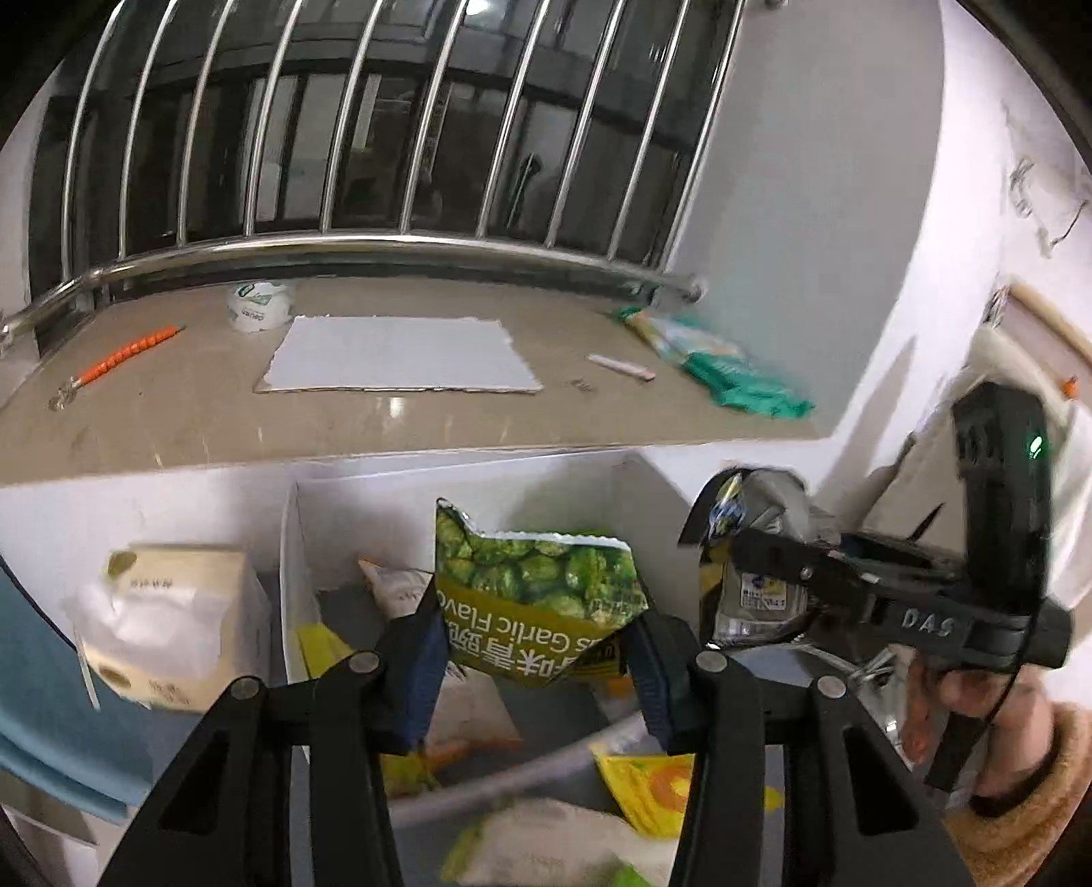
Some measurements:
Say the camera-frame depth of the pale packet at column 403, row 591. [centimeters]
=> 27.6 cm
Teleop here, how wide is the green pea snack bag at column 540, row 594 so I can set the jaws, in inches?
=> 1.9 in
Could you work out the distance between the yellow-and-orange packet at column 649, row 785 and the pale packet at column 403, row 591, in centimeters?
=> 22.1 cm
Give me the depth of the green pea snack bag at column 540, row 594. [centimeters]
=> 9.3 cm
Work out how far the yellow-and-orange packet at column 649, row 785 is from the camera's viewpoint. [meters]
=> 0.219 m
